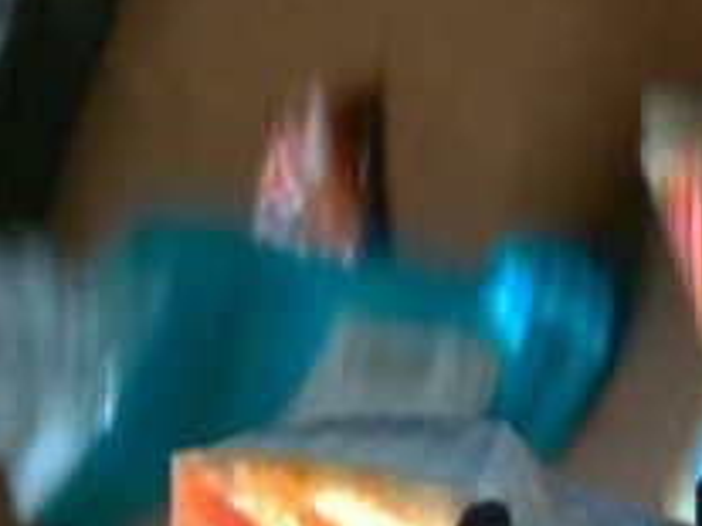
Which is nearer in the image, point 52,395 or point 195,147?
point 52,395

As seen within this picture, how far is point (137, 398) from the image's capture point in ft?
0.73

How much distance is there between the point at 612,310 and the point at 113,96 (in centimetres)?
29.1

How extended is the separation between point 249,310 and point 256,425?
28 millimetres

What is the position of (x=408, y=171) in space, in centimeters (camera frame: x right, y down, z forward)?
(1.9, -3.0, 35.7)

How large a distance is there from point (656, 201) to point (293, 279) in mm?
107

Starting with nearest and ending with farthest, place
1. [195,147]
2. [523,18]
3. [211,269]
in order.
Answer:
1. [211,269]
2. [523,18]
3. [195,147]

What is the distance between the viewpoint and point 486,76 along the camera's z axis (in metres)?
0.34

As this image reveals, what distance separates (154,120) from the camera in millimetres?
478

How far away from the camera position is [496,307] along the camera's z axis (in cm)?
26.9

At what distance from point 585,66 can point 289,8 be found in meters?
0.15

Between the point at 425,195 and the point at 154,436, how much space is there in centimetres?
14.6

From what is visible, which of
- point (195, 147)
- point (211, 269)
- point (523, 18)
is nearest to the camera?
point (211, 269)

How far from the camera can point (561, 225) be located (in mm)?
306

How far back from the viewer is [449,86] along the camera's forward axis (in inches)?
13.79

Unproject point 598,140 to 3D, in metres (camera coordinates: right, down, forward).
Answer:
(0.069, -0.034, 0.301)

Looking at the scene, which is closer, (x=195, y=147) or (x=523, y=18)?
(x=523, y=18)

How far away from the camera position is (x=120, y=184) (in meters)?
0.49

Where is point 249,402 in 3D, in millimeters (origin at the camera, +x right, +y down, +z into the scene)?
(-19, 28, 235)

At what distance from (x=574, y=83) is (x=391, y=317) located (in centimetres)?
10.6

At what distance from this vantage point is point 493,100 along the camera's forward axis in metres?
0.34

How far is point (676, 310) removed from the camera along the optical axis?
0.27 m
